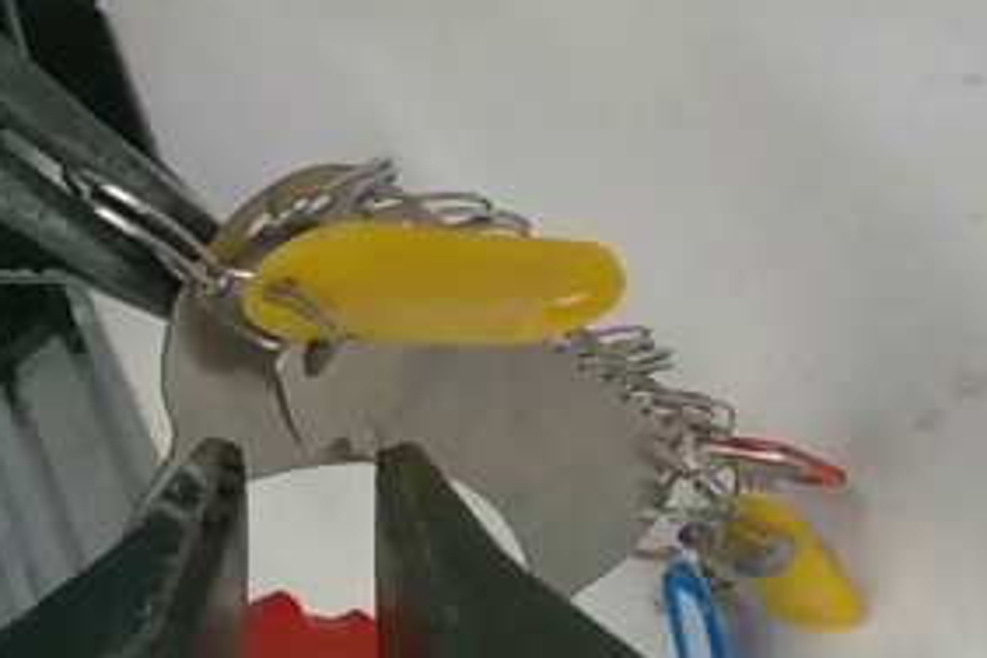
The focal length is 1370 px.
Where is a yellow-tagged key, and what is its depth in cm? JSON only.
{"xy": [393, 281], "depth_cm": 15.1}
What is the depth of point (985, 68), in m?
0.349
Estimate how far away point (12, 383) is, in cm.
49.1
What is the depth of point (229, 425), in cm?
16.9
